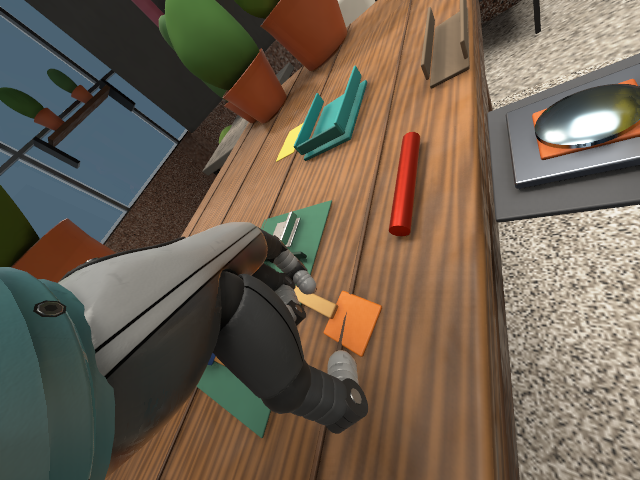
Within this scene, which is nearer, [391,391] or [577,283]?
[391,391]

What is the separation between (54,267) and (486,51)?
2.403m

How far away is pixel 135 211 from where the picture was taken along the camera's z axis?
3.124 meters

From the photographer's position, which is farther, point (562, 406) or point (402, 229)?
point (562, 406)

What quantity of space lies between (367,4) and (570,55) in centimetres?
107.3

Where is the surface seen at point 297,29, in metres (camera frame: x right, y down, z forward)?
(-0.068, -0.634, 0.703)

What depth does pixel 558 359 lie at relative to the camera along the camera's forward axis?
0.718 m

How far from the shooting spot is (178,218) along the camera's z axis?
3.499 meters

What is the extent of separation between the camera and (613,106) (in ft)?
0.520

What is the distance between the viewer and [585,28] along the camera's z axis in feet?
3.996

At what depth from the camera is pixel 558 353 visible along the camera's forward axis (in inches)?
28.51

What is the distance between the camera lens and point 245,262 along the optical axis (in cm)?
10.2

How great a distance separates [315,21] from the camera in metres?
0.693

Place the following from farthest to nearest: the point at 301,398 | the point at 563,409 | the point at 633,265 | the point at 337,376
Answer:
the point at 633,265
the point at 563,409
the point at 337,376
the point at 301,398

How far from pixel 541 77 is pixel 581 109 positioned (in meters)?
1.646

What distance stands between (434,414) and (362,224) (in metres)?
0.197

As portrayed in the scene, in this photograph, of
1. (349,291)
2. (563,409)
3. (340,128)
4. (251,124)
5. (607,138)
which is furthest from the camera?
(251,124)

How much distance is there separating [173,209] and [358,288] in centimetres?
393.3

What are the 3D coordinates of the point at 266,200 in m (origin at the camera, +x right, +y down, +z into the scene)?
(-0.123, -0.090, 0.535)

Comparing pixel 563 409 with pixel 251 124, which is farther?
pixel 251 124

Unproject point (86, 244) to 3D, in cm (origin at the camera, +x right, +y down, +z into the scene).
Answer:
(-37.6, 0.7, 37.6)

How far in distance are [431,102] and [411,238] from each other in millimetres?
221

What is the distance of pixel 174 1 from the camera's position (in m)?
0.647
